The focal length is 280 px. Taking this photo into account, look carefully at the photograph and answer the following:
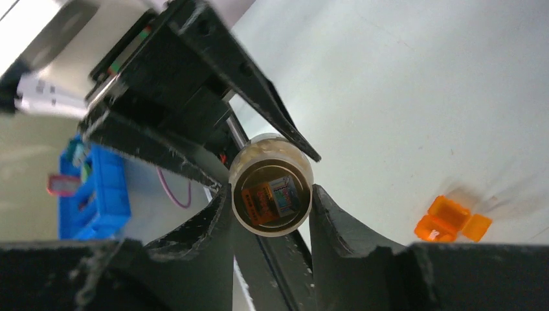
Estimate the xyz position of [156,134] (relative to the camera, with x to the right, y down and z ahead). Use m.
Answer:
(-0.069, -0.013, 0.160)

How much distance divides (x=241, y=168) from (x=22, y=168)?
1849mm

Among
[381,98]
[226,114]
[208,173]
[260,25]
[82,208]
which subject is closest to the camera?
[208,173]

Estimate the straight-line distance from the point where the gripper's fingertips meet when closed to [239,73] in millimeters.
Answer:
69

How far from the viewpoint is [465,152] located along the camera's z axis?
1.139 ft

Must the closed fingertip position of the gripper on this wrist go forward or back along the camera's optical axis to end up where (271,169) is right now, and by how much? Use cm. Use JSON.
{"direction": "back", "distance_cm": 1.9}

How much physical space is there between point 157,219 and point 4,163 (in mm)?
1316

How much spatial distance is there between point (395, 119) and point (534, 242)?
210 millimetres

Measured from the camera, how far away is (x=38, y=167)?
1474mm

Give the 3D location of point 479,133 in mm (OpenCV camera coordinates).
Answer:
(253, -29, 344)

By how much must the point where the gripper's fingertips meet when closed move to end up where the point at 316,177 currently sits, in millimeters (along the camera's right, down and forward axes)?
(65, 16, 306)

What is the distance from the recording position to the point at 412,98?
0.400 m

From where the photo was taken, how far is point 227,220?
0.304 feet

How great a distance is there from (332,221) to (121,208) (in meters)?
0.744

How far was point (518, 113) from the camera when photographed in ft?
1.074

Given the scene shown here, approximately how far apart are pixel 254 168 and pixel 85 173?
85.4 centimetres

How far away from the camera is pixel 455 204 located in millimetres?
322

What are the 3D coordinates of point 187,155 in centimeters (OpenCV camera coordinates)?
(-5.6, -0.1, 17.3)

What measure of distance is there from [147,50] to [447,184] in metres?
0.362

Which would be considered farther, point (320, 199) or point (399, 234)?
point (399, 234)

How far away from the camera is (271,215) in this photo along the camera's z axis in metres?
0.134

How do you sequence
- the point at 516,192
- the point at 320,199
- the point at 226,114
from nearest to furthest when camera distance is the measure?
the point at 320,199 < the point at 226,114 < the point at 516,192

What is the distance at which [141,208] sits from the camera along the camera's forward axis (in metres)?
0.700

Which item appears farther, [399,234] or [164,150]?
[399,234]

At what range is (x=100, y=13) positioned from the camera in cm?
12.7

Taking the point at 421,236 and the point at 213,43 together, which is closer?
the point at 213,43

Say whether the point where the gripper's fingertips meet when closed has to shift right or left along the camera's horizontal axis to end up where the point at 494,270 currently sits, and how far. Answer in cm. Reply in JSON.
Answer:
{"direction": "right", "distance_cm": 2.6}
